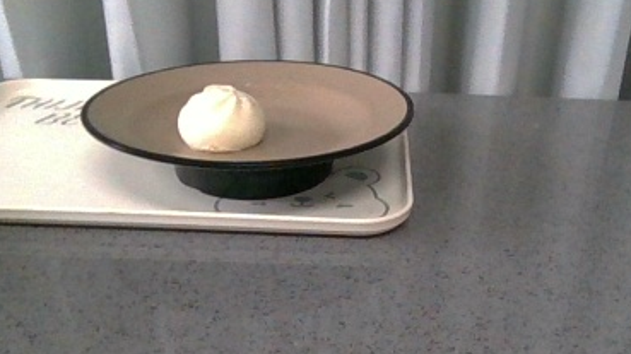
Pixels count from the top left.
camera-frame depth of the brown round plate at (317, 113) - 54.1 cm
